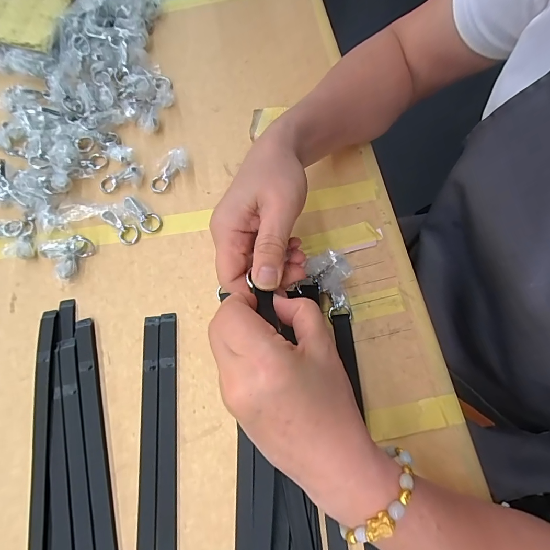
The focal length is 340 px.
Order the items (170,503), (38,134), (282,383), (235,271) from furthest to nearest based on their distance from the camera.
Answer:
(38,134) > (170,503) > (235,271) > (282,383)

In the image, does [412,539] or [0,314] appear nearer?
[412,539]

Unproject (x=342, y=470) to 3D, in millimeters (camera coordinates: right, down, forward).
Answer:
(37, 107, 184)

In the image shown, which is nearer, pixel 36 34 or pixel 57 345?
pixel 57 345

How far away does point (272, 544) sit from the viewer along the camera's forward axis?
0.877 ft

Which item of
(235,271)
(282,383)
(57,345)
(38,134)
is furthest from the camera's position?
(38,134)

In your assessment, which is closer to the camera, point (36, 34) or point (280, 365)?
point (280, 365)

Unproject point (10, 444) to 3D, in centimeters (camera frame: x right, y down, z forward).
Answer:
(-24.3, 15.5, 30.9)

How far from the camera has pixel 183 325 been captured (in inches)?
13.08

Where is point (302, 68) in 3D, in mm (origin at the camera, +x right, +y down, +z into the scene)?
(35, -259, 422)

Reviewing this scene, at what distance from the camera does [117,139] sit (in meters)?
0.405

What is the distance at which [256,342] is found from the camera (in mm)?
181

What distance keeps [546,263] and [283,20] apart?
0.437m

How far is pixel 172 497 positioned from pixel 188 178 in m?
0.318

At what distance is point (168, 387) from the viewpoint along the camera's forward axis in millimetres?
313

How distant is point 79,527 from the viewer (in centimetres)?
28.6

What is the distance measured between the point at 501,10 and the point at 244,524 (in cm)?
44.6

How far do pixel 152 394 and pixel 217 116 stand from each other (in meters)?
0.323

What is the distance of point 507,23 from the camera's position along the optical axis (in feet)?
0.826

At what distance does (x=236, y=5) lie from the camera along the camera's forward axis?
1.506 ft

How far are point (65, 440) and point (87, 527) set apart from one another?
7.4cm

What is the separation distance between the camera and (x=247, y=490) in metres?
0.284

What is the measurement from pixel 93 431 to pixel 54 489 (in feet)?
0.182
